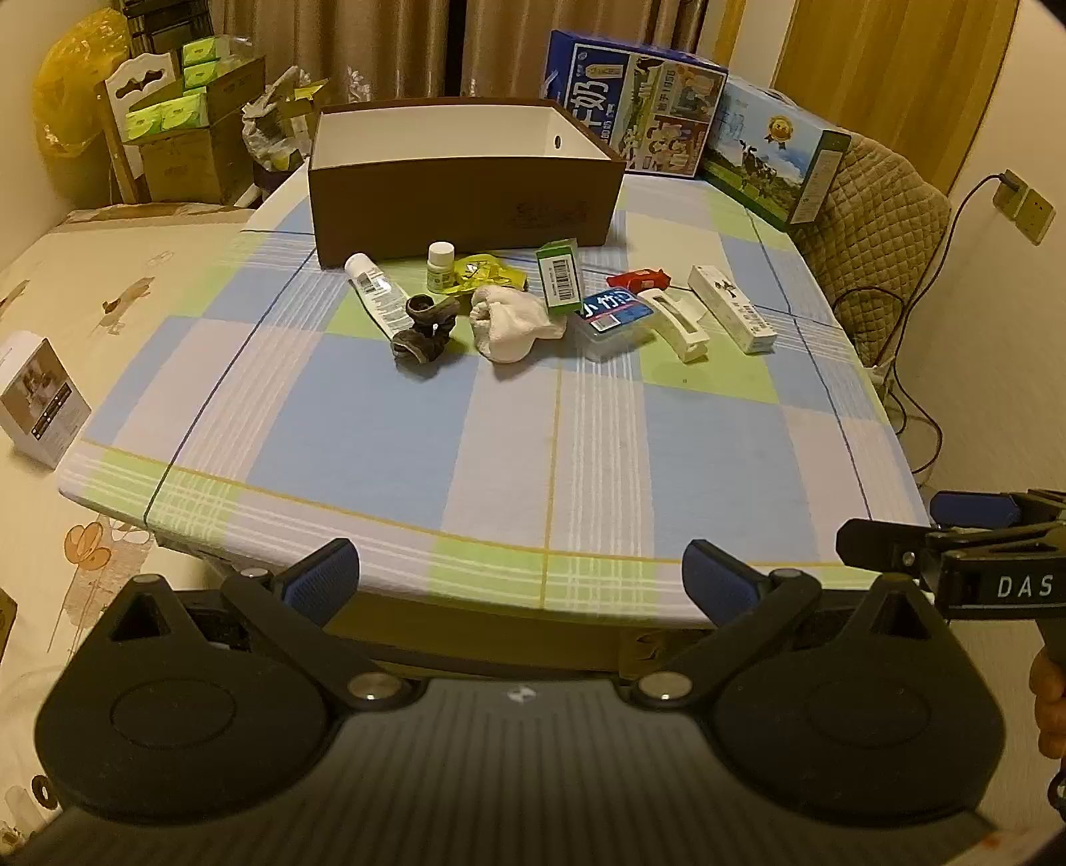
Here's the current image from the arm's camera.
Operator: In a list sorted by decreasing x-coordinate, would an object exactly at the image centre come after or before the long white box located at (731, 307)?
Robot: After.
Operator: If you cropped inward from the right edge of this photo, which would be cut off first, the white hair clip located at (679, 324) or the white bottle located at (440, 266)?
Robot: The white hair clip.
Operator: If this photo were mirrored horizontally, which would appear on the right, the red packet located at (635, 278) or the white bottle located at (440, 266)?
Robot: The white bottle.
Operator: If I crop a thin strip at a time from the right side, which of the red packet located at (635, 278) or the dark sock located at (426, 329) stays in the picture longer?
Robot: The dark sock.
